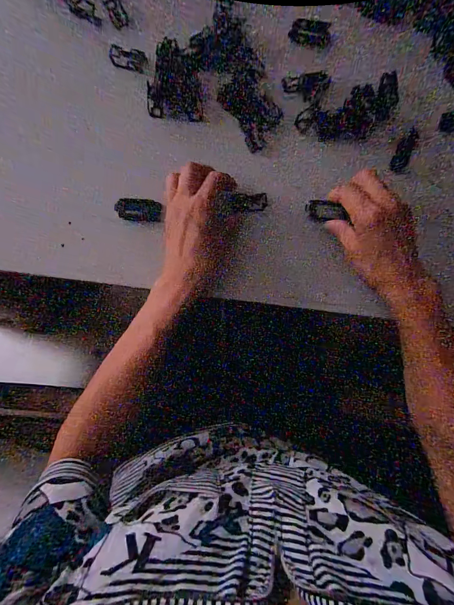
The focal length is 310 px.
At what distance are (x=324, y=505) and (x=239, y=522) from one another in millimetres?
68

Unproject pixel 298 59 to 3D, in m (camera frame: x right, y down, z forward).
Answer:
(0.086, -0.292, 0.373)

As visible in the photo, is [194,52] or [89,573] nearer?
[89,573]

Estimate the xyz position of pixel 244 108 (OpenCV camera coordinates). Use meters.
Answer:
(0.021, -0.233, 0.372)

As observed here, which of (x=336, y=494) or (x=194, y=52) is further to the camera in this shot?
(x=194, y=52)

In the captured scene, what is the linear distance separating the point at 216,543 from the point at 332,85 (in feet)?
1.535

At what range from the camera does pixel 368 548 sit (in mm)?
209

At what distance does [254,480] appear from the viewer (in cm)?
26.1

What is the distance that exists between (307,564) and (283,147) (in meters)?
0.393

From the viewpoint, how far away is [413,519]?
0.838ft

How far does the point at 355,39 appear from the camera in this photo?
370mm

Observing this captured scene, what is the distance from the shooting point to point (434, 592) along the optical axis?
0.598ft

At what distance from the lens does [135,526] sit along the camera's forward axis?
0.713ft

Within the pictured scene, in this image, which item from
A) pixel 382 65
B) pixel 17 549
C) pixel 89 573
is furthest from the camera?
pixel 382 65

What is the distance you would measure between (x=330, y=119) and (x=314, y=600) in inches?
17.02

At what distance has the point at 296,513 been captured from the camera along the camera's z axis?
23.2cm

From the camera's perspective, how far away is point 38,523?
228mm

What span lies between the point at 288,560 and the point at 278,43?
20.28 inches

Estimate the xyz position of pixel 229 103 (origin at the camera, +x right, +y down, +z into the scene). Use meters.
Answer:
(0.003, -0.238, 0.371)

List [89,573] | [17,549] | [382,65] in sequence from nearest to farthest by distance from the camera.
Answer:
[89,573] < [17,549] < [382,65]

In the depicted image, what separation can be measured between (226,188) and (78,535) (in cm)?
33.4

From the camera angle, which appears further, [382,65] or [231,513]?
[382,65]

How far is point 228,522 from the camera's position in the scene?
0.220 meters
